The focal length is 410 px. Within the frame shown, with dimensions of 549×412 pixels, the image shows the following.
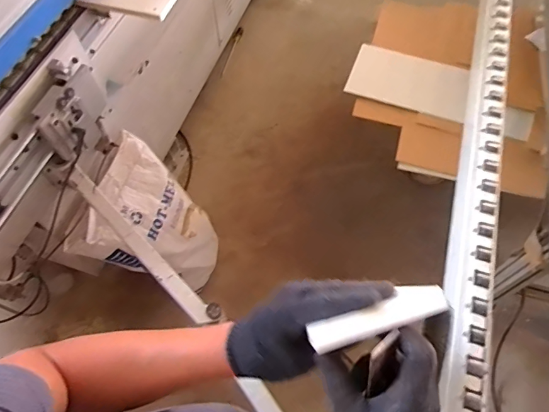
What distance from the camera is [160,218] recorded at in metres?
1.426

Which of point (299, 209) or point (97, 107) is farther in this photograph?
point (299, 209)

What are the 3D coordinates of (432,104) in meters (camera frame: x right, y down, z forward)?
(0.654, -0.419, 1.708)

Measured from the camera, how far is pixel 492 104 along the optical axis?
935 mm

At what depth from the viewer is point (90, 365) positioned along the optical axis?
43.6 centimetres

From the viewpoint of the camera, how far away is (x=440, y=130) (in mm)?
1609

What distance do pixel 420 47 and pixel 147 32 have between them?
129.2 centimetres

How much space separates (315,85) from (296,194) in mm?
603

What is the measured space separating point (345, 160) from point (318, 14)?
43.77 inches

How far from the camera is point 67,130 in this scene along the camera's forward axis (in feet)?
3.476

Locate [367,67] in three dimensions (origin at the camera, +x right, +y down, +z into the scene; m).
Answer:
(0.405, -0.605, 1.795)

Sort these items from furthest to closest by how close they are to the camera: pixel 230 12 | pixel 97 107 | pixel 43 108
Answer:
pixel 230 12 > pixel 97 107 > pixel 43 108

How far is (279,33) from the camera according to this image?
2247 millimetres

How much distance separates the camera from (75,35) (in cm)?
116.7

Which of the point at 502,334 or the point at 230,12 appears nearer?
the point at 502,334

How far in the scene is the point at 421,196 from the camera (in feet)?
5.954

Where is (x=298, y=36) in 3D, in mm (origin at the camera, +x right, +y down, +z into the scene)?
(127, -915, 2222)

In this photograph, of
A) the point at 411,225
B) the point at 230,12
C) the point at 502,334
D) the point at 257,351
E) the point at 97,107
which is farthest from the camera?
the point at 230,12

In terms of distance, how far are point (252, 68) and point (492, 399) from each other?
1.859m

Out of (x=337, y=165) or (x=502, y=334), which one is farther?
(x=337, y=165)

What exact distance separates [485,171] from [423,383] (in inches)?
25.63

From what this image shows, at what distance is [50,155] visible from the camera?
1.101 m

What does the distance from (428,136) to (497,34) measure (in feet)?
1.962
